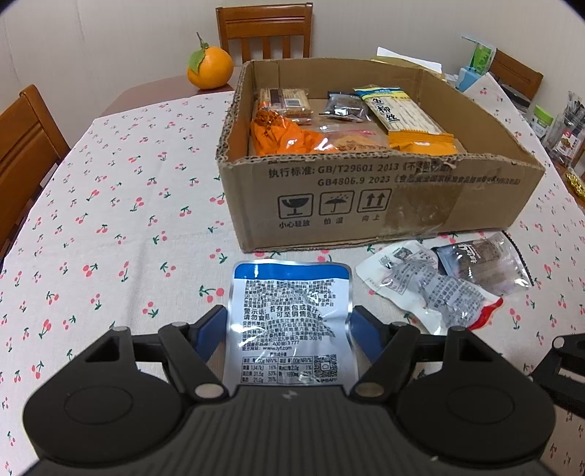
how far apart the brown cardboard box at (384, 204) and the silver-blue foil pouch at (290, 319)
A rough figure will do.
about 89 mm

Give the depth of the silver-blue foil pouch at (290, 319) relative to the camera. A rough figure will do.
about 146 mm

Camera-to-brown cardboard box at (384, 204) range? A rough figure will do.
about 160 mm

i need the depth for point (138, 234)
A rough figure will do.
about 198 mm

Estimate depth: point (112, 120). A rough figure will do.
about 348 mm

